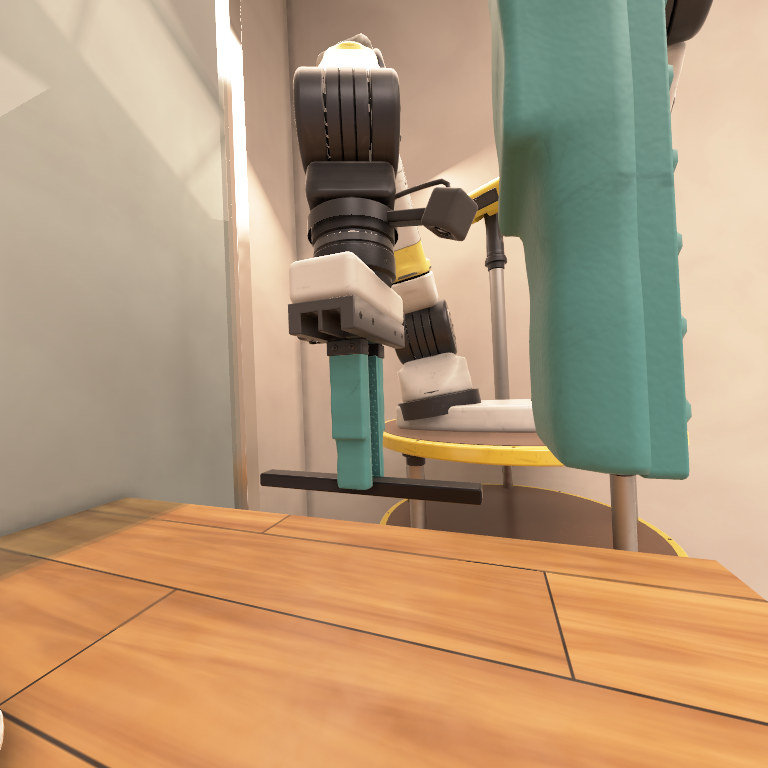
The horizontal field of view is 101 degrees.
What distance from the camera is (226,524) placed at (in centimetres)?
49.4

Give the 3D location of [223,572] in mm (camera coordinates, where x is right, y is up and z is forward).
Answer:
(-184, -217, 361)

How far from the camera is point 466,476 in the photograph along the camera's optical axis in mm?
1062

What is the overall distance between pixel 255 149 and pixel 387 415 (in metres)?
1.023

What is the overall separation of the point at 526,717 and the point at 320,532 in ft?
1.036

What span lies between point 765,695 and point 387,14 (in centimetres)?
182.4

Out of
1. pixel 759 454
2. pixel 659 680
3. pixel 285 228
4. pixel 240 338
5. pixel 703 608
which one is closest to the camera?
pixel 659 680

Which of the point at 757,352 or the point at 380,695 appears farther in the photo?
the point at 757,352

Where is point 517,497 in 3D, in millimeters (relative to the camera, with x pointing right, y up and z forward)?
(358, -305, 844)

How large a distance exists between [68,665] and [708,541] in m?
1.299

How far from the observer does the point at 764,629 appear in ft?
0.817

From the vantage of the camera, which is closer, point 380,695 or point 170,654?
point 380,695

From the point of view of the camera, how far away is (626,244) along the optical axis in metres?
0.031

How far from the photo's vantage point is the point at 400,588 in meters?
0.319

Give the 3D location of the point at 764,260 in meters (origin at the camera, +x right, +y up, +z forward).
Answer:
(0.986, 0.320, 0.815)

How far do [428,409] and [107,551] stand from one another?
1.684ft

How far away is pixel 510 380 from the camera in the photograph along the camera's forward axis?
3.332 ft

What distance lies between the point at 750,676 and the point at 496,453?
0.256 m

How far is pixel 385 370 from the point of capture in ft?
3.787

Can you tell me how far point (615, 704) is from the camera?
197 millimetres

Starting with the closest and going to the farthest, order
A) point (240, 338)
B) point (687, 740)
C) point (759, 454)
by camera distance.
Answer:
point (687, 740), point (240, 338), point (759, 454)

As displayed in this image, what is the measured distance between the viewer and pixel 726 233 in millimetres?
840

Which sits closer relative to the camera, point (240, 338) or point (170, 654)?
point (170, 654)
